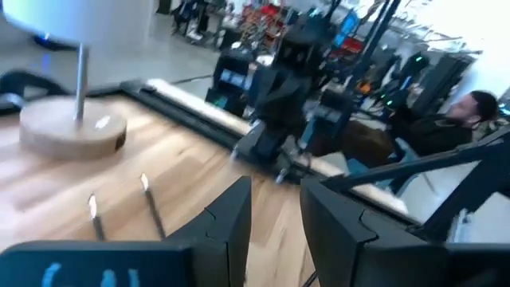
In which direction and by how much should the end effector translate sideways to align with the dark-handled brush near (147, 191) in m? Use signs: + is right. -0.168
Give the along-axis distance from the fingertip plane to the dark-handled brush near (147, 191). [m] 0.229
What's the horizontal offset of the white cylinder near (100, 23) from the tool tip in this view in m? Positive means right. -0.193
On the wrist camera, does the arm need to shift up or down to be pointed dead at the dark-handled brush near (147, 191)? down
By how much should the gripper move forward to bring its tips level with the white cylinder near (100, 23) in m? 0.229
